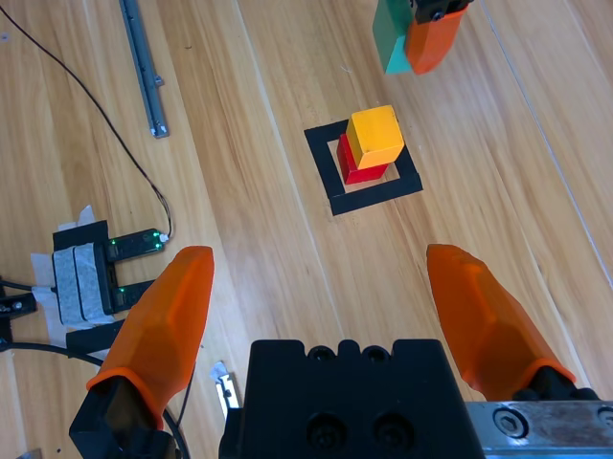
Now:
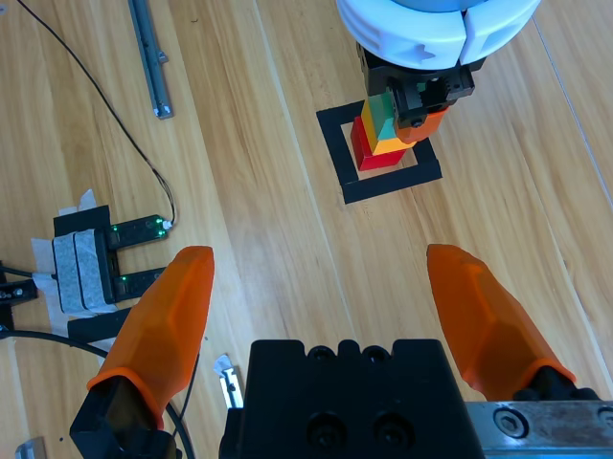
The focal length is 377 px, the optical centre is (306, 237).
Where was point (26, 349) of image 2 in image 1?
[24, 361]
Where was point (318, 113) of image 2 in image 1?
[306, 131]
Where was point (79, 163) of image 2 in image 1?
[79, 181]
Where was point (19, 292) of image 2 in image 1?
[18, 305]
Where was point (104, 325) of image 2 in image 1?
[102, 336]
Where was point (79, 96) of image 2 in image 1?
[78, 117]
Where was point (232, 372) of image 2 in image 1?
[228, 378]
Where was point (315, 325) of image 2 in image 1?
[307, 331]
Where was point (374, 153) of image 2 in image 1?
[359, 167]
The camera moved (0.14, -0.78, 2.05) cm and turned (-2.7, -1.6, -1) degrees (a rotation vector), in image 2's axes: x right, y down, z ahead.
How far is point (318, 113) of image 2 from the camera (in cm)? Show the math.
In image 1: (306, 131)
Lens distortion: small
With the camera's turn undone = (306, 131) rotated by (2.7, 1.6, 1) degrees = (319, 112)
Parallax in x = 319 - 318 = 1 px, too small to triangulate
Estimated depth ≈ 38.7 cm
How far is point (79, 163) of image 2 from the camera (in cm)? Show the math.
In image 1: (79, 181)
Lens distortion: small
With the camera's turn undone = (79, 181) rotated by (2.7, 1.6, 1) degrees = (92, 160)
Parallax in x = 92 - 79 = 13 px
Pixels from centre = 92 - 306 = -214 px
Depth = (focal length × move right - pixels from centre × move ahead) / parallax = (377 × 0.14 - (-214) × 2.05) / 13 = (52.78 - (-438.7)) / 13 = 491.48 / 13 = 37.8 cm
